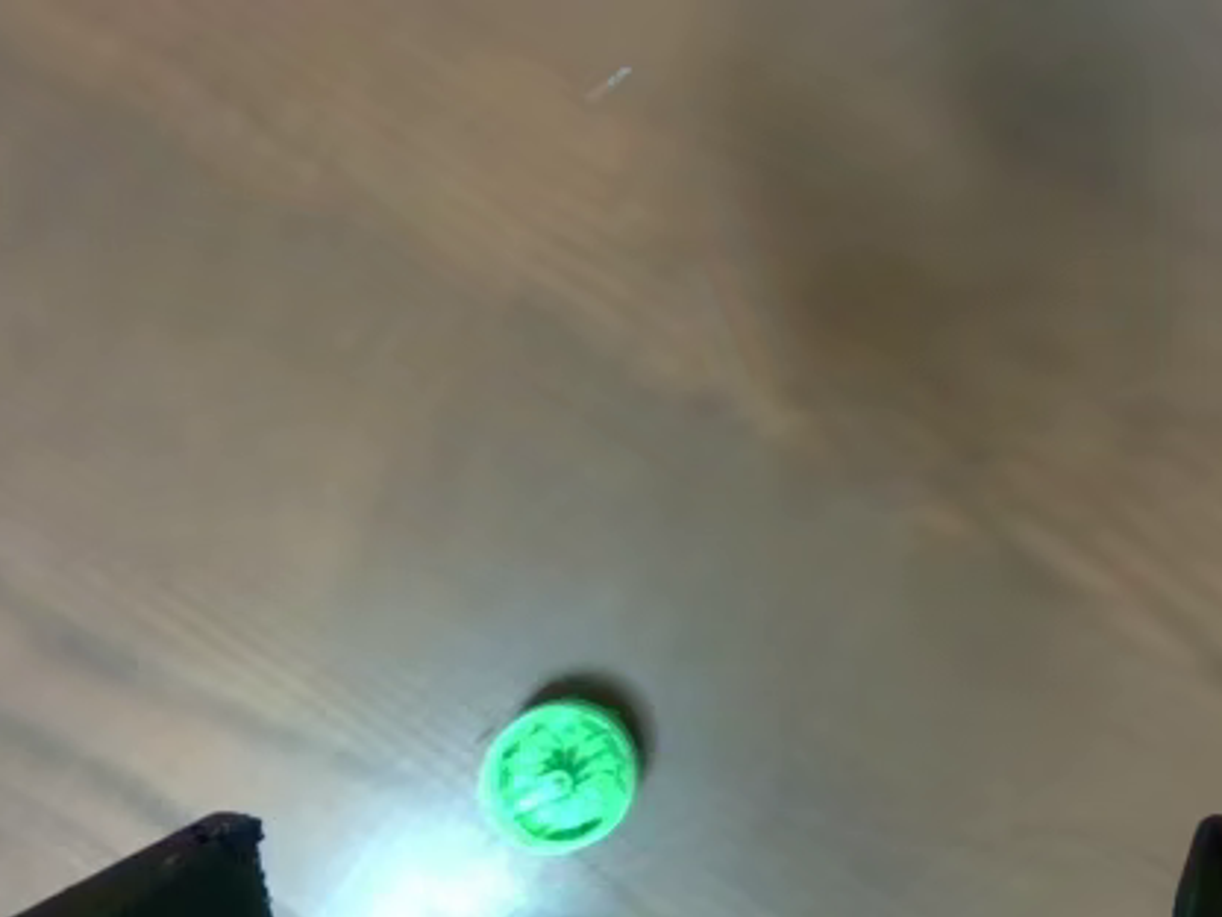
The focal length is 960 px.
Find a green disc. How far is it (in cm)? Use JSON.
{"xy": [562, 759], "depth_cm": 33.4}
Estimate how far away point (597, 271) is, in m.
0.365
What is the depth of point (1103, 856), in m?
0.360
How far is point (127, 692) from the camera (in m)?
0.355
